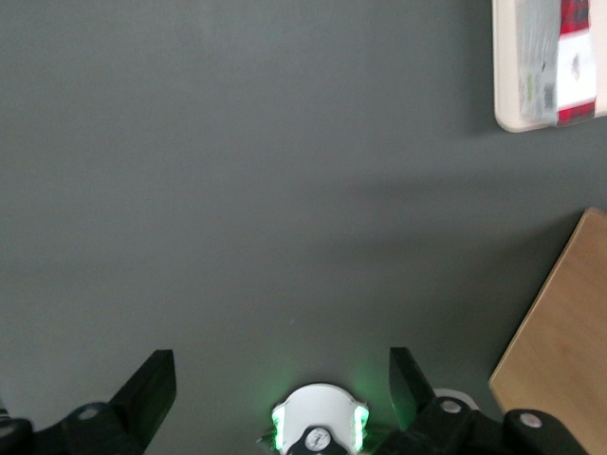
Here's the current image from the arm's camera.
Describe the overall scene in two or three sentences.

A plain grey surface fills most of the view, with a pale container holding a clear, red and white package at the top right and a wood-grain panel at the right edge. Along the bottom are black gripper parts and a white rounded device with glowing green lights.

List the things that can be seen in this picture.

In view are a grey surface, a pale container with a red, white and clear package, a wood-grain panel, black gripper parts and a white device with green lights.

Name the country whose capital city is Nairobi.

Nairobi is the capital of Kenya.

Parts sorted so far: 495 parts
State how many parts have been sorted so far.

So far, 495 parts have been sorted.

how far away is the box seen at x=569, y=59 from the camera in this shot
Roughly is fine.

The distance between the lens and the box seen at x=569, y=59 is 424 millimeters.

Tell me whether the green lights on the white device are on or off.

The green lights are on.

